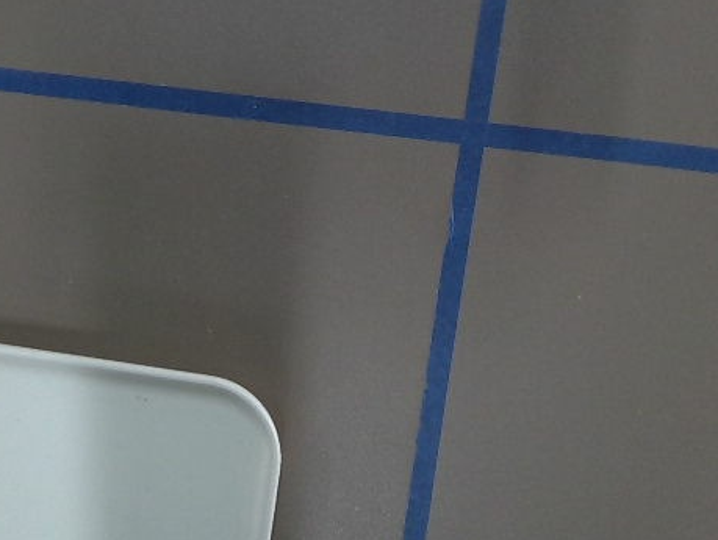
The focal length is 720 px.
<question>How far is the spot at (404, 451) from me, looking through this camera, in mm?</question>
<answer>320 mm</answer>
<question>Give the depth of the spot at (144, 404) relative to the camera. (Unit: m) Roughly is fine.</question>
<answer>0.31 m</answer>
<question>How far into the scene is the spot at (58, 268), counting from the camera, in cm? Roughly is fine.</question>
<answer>31 cm</answer>
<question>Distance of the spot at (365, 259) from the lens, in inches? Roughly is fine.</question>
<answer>12 in</answer>
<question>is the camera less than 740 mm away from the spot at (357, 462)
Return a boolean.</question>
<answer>true</answer>
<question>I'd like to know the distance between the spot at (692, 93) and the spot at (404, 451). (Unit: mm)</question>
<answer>191 mm</answer>
